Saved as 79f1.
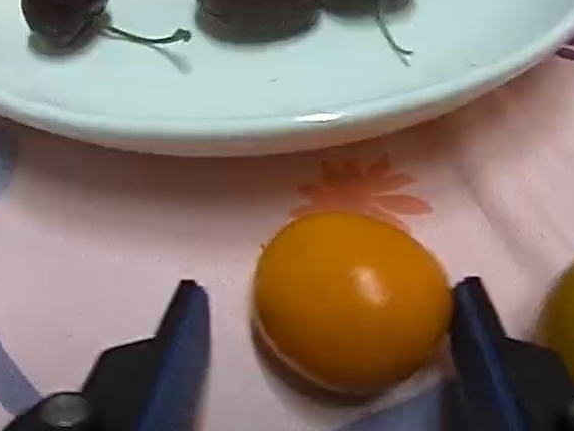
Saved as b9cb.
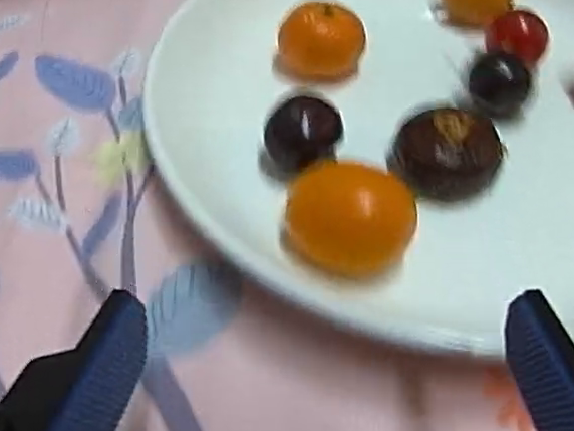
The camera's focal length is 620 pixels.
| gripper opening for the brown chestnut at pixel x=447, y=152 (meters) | 0.040 |
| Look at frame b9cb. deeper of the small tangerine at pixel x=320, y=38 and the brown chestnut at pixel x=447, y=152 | small tangerine |
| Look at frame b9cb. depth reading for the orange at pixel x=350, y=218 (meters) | 0.180 |
